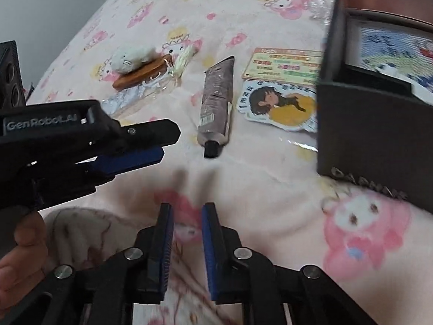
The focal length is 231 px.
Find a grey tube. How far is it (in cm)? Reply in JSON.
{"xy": [216, 102], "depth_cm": 24.2}
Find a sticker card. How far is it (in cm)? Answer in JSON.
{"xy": [282, 88], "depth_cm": 22.0}
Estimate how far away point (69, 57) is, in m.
0.605
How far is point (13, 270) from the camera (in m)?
0.081
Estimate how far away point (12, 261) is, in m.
0.083
